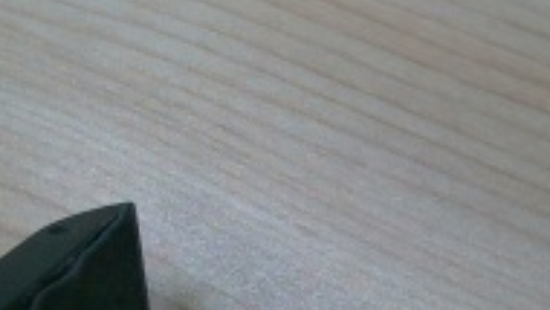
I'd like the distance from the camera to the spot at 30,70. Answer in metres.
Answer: around 0.129 m
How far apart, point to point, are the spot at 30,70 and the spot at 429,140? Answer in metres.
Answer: around 0.076 m
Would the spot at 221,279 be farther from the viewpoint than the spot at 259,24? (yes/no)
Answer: no
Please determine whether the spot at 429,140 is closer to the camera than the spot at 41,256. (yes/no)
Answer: no
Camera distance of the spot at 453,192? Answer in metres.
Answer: around 0.102 m
